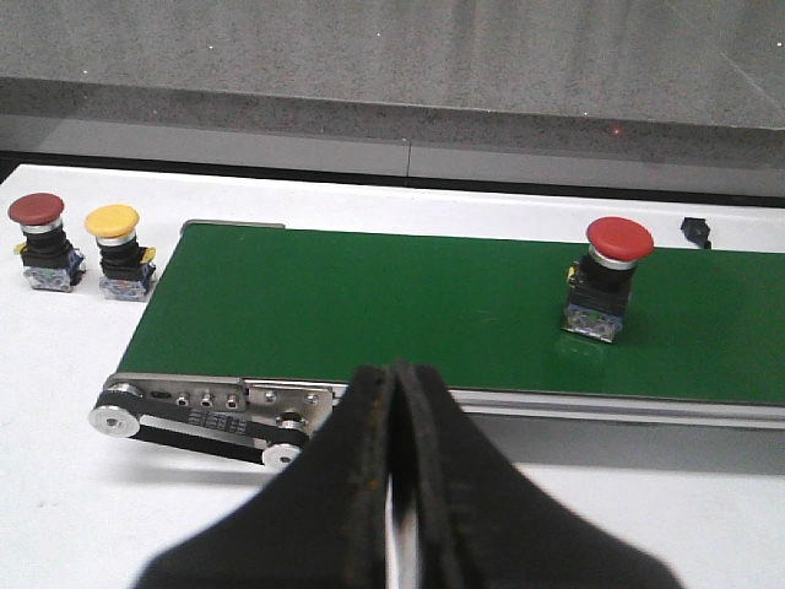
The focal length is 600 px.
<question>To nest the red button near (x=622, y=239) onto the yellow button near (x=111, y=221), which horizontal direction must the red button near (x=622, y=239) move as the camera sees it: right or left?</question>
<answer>left</answer>
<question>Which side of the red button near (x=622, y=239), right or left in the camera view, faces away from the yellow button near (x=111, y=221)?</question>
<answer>right</answer>
